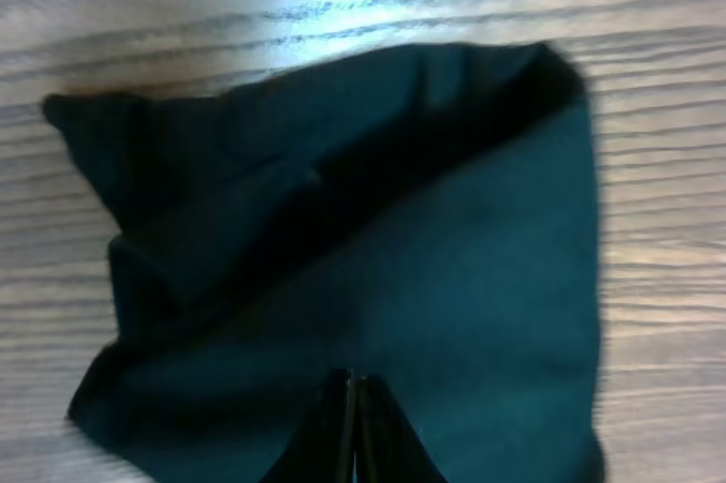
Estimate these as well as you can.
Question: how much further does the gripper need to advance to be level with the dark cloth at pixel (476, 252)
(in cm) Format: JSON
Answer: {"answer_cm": 10.3}

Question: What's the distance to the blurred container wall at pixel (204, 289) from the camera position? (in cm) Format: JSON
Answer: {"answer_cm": null}

